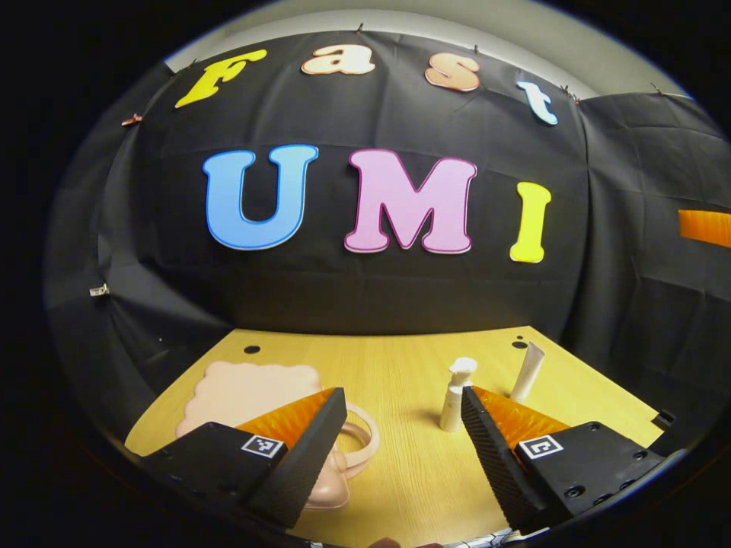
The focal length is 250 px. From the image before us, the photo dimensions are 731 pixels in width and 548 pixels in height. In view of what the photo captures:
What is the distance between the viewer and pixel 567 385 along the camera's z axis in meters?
0.416

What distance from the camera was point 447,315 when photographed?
0.744m

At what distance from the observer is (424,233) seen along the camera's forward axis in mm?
649

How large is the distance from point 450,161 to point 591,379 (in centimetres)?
83.0

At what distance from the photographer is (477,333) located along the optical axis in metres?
0.772

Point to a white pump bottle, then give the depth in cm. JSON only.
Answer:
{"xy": [455, 396], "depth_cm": 32.5}

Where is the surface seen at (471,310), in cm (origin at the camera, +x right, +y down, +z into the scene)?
(34.2, 13.5, 74.2)

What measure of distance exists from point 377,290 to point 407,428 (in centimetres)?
43.1

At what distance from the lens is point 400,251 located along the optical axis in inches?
26.23

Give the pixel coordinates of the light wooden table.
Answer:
(406, 472)

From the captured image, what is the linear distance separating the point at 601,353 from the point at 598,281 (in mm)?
364

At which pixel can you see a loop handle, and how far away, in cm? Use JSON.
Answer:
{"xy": [372, 447], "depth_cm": 26.3}

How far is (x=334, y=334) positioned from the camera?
2.513ft

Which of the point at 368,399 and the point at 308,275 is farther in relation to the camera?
the point at 308,275

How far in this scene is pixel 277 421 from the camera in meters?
0.095

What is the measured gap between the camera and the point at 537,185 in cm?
61.6

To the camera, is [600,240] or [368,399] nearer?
[368,399]

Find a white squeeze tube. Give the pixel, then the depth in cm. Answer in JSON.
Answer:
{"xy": [527, 371], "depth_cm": 36.8}

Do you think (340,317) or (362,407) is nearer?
(362,407)

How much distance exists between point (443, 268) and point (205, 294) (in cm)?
77.4

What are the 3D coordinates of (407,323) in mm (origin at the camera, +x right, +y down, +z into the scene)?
(129, 177, 750)
